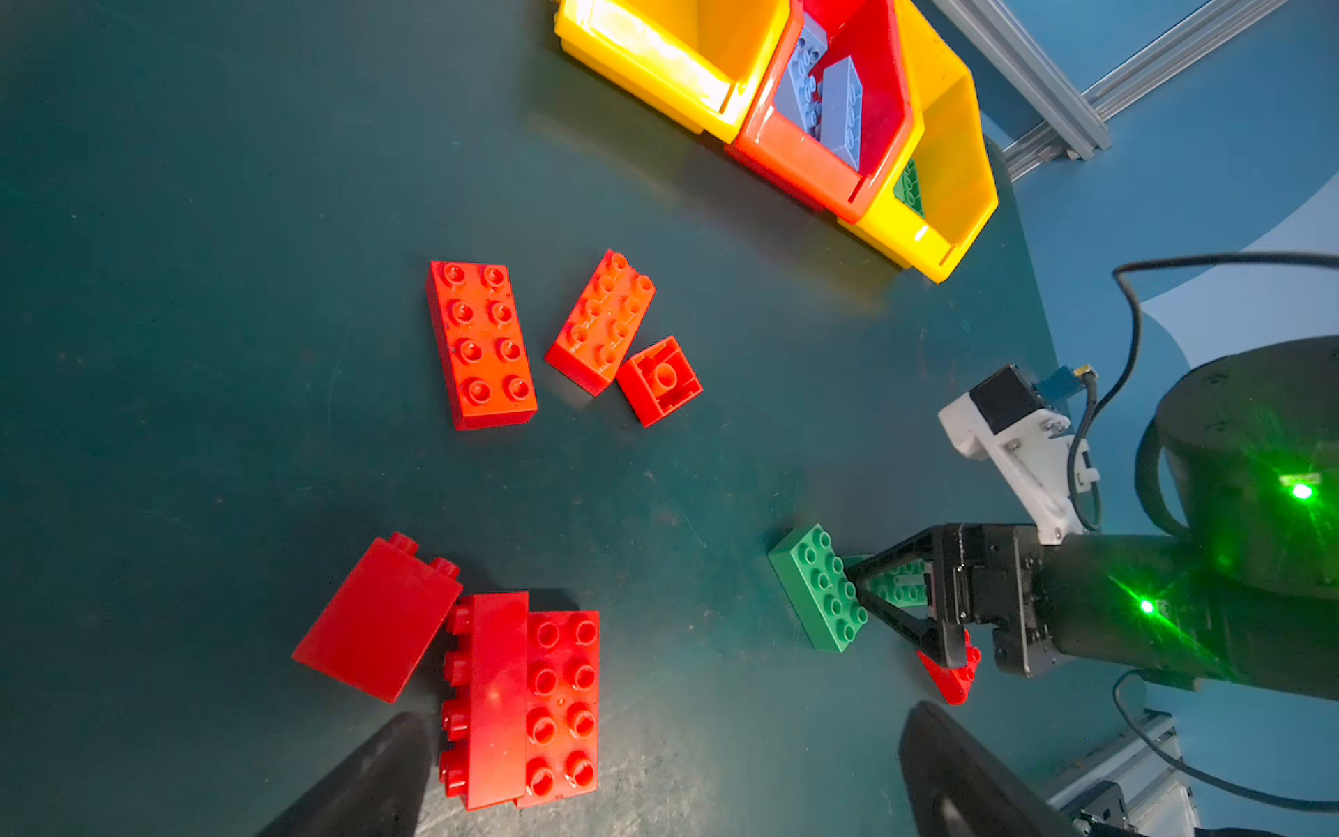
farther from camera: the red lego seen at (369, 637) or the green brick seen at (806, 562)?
Farther: the green brick
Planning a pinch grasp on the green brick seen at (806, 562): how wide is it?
It measures about 0.035 m.
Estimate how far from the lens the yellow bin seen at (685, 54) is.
Somewhere near 0.266 m.
